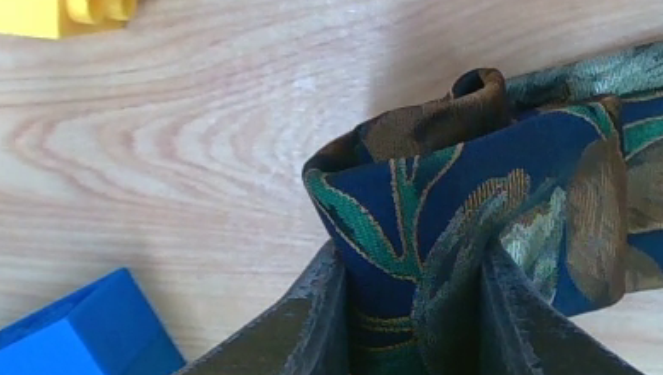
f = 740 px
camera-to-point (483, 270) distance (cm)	12.4
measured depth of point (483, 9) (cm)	17.1
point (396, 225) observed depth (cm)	11.7
